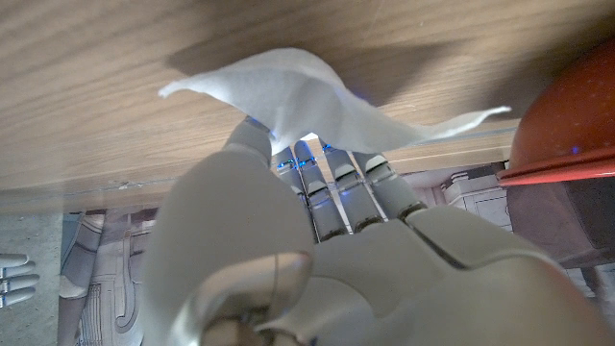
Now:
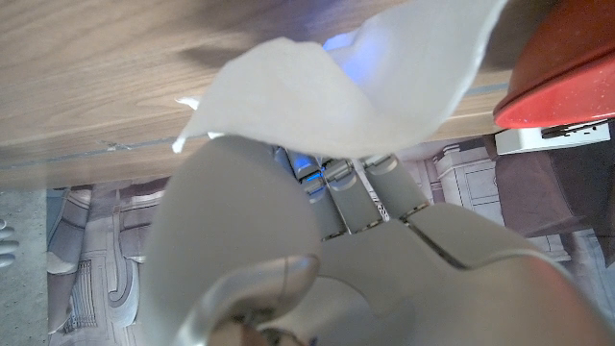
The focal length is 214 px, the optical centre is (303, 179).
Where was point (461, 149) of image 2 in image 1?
[470, 177]
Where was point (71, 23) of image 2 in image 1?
[87, 110]
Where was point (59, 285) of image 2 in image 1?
[69, 309]
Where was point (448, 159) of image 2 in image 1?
[456, 186]
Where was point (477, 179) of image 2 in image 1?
[487, 208]
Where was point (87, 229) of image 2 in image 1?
[99, 253]
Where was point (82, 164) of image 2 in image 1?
[96, 196]
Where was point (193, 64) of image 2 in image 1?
[199, 130]
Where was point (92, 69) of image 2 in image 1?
[106, 137]
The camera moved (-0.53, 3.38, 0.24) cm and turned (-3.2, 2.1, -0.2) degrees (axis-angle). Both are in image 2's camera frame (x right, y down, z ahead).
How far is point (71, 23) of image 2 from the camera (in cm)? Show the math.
Match in image 1: (87, 110)
Lens distortion: small, but non-square pixels can throw off triangulation
Depth ≈ 11.7 cm
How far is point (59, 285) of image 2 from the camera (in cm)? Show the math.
Match in image 1: (69, 309)
Lens distortion: small, but non-square pixels can throw off triangulation
Depth ≈ 64.1 cm
